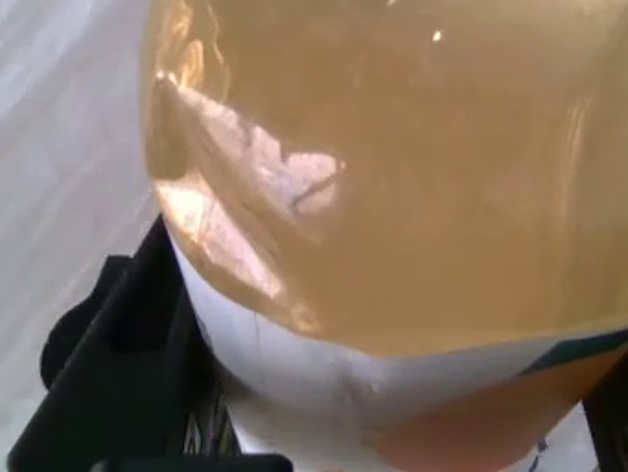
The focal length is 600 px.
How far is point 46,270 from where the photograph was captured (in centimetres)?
23.5

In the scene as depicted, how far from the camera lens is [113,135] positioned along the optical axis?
0.228 meters

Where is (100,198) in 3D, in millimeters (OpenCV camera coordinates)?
(-83, -15, 235)

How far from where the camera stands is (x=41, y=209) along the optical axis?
21.8cm

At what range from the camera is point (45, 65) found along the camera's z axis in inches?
7.83

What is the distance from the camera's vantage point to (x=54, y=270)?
23.7 cm

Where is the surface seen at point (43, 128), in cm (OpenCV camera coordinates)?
(-9.2, -3.7, 20.5)

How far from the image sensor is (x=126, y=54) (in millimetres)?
221

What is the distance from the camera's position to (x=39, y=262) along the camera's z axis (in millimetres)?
230

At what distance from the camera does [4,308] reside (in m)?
0.229

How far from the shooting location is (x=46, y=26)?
0.195m

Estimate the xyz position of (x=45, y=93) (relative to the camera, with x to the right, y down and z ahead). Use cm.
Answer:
(-9.0, -4.8, 20.2)
